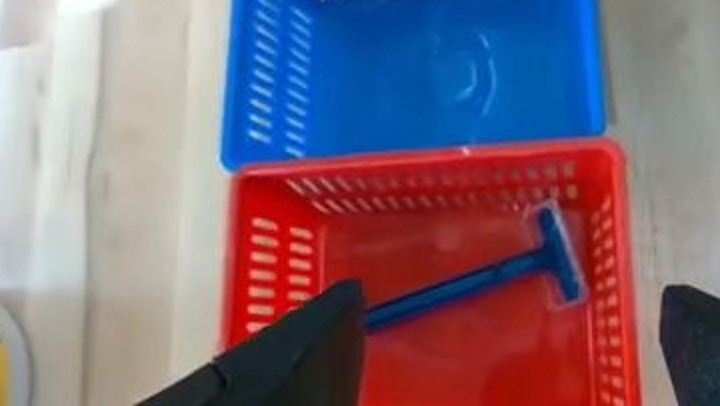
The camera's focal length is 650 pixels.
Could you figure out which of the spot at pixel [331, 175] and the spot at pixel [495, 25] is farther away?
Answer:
spot at pixel [495, 25]
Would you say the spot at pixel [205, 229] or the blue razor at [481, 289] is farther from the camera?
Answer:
spot at pixel [205, 229]
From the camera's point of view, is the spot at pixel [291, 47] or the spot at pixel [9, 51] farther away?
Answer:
spot at pixel [9, 51]
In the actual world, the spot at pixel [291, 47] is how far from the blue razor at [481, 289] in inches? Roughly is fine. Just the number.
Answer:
6
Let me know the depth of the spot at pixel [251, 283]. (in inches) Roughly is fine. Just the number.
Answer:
11
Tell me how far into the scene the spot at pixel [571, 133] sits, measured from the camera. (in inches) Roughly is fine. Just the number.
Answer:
11
